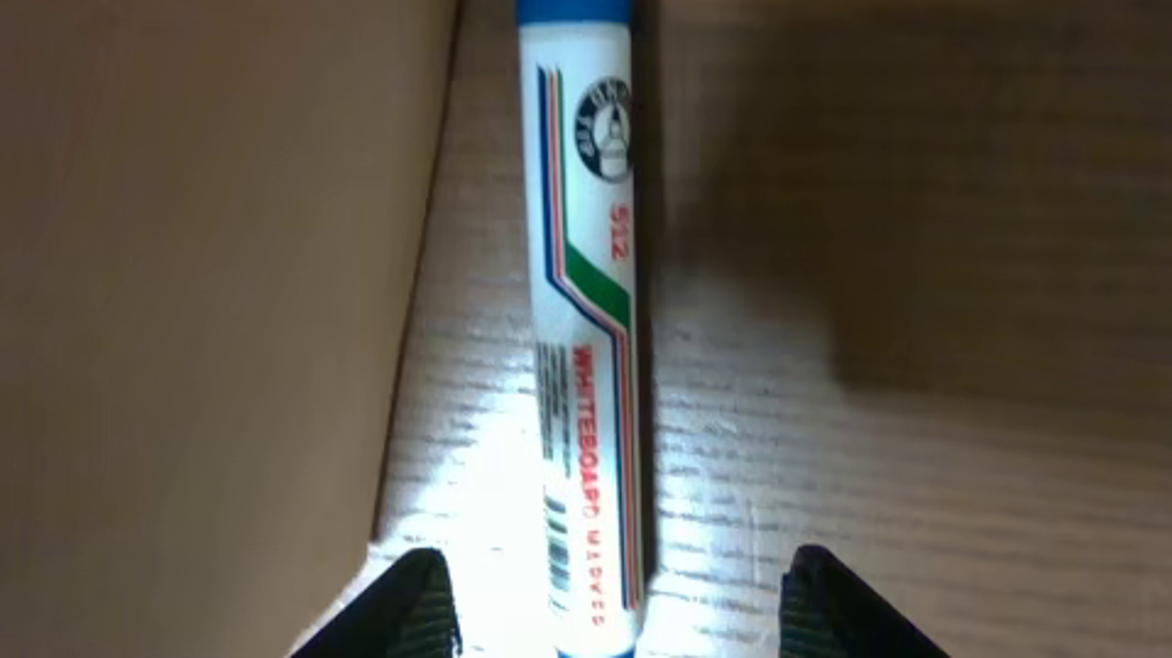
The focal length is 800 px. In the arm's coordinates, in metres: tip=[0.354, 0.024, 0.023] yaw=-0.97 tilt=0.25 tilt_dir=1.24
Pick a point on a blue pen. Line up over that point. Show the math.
Blue pen: at (576, 72)
Going straight down, the gripper lands at: (639, 516)
Error right in the image ≈ -0.008 m
Error up in the image ≈ 0.064 m
Image right, in the arm's axes = (cos(yaw), sin(yaw)) = (cos(-0.97), sin(-0.97)) = (0.565, -0.825)
Image up, in the arm's axes = (-sin(yaw), cos(yaw)) = (0.825, 0.565)
Move = error right × image right + error up × image up = -0.008 × (0.565, -0.825) + 0.064 × (0.825, 0.565) = (0.048, 0.043) m
Goal = tip + move = (0.354, 0.024) + (0.048, 0.043) = (0.402, 0.067) m
Distance to move = √(0.048² + 0.043²) = 0.064 m
Lined up already (within 0.02 m)? 0.064 ≥ 0.02, so no
